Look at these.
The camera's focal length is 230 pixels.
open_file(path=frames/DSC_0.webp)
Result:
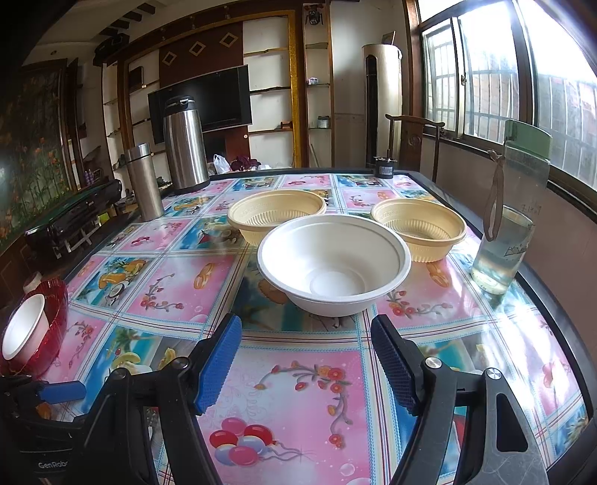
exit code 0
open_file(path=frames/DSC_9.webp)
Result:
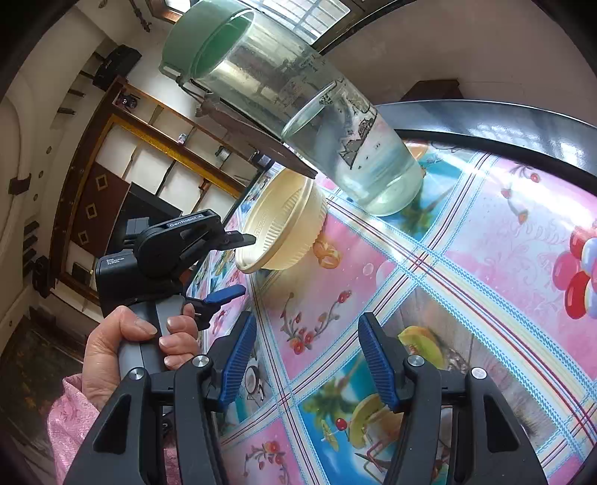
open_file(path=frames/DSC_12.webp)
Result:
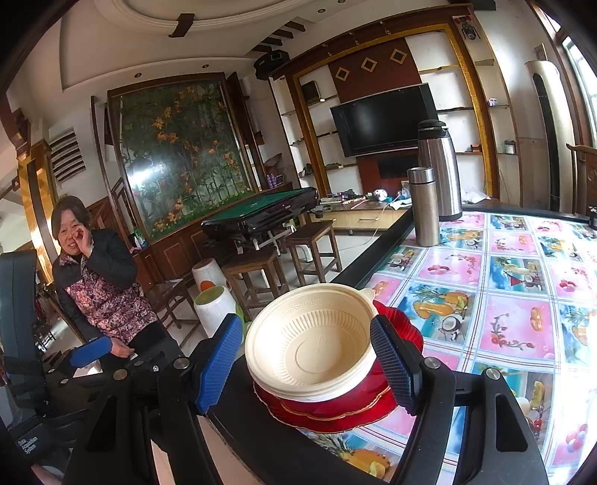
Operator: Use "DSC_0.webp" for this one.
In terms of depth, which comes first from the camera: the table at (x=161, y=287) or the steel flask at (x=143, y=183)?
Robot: The table
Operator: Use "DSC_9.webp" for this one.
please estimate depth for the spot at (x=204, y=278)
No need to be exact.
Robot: Approximately 58 cm
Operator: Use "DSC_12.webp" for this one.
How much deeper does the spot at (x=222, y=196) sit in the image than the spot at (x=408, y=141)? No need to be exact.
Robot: Approximately 104 cm
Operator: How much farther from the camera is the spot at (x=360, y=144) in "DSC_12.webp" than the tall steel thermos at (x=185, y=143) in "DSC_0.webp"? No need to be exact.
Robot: 191 cm
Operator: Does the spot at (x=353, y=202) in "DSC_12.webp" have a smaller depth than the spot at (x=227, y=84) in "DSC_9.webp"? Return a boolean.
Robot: False
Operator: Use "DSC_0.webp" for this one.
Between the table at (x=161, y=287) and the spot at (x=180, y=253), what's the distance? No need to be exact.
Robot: Approximately 8 cm
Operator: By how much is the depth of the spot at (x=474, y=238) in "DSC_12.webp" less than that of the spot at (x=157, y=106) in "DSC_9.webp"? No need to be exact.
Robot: 111 cm
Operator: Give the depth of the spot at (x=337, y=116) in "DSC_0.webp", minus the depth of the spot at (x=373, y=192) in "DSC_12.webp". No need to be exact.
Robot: -74 cm
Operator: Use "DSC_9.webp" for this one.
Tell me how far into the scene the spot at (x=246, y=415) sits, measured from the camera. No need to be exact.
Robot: Approximately 19 cm
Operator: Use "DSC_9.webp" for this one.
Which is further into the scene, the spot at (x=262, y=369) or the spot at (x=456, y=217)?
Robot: The spot at (x=262, y=369)
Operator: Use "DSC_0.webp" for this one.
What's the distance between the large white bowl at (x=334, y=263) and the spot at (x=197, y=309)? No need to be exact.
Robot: Approximately 17 cm
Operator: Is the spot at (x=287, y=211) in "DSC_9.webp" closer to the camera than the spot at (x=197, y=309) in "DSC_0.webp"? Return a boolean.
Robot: False
